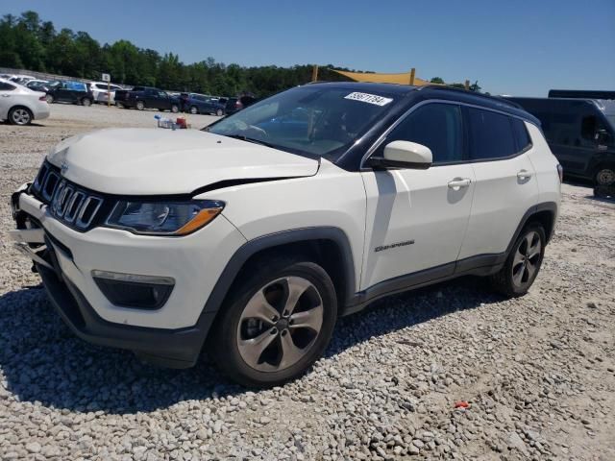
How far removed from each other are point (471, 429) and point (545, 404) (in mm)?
647

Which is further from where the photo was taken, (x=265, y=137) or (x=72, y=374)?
(x=265, y=137)

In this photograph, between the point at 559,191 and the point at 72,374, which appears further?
the point at 559,191

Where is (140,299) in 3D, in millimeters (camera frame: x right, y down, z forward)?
(-809, 333, 2396)

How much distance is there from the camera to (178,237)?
2301 mm

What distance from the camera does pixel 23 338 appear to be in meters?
3.02

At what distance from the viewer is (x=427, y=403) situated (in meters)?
2.93

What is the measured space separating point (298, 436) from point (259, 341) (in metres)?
0.53

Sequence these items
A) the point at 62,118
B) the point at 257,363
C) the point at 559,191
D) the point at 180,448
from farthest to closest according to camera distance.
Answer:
the point at 62,118, the point at 559,191, the point at 257,363, the point at 180,448

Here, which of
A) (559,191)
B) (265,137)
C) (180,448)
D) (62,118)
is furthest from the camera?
(62,118)

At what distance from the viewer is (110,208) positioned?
2.35m

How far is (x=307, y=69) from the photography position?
6194 cm

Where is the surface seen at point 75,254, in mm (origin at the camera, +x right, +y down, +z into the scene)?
(-1110, 117, 2363)

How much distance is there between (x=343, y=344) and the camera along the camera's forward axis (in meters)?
3.45

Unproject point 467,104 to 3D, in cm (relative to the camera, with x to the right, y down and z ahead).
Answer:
(125, -98, 385)

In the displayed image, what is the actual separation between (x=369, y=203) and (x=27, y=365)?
2.16 m

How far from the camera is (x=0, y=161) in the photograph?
8.55 m

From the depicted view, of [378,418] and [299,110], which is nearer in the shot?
[378,418]

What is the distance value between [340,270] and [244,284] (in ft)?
2.15

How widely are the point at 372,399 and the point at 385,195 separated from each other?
1.22 meters

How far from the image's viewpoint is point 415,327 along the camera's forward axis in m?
3.83

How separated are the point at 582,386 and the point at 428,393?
1177 mm

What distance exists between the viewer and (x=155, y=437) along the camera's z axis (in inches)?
94.0
